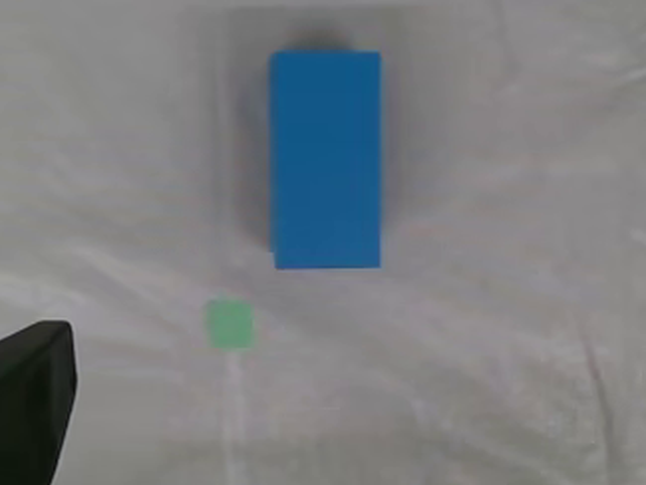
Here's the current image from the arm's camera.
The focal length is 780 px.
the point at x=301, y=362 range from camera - 33.6 cm
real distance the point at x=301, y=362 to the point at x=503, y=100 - 13.9 cm
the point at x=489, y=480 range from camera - 35.2 cm
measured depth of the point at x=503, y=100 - 32.5 cm
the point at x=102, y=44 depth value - 30.8 cm
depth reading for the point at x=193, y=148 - 31.7 cm
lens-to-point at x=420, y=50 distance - 31.9 cm
